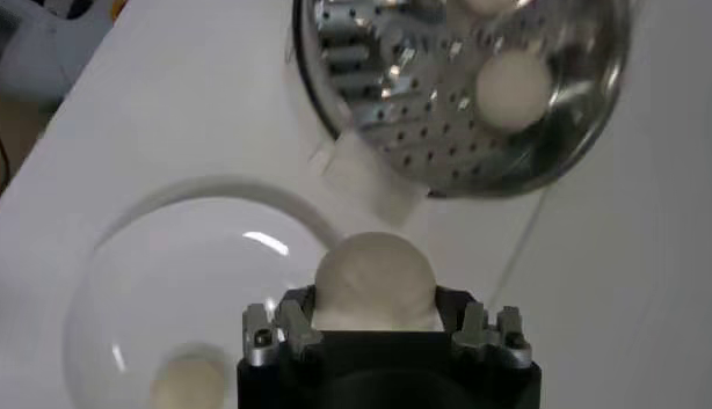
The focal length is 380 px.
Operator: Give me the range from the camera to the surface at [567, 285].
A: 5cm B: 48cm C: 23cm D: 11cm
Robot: B
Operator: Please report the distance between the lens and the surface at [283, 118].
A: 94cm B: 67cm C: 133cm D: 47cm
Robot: D
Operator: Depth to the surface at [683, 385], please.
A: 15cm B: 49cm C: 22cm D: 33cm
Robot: D
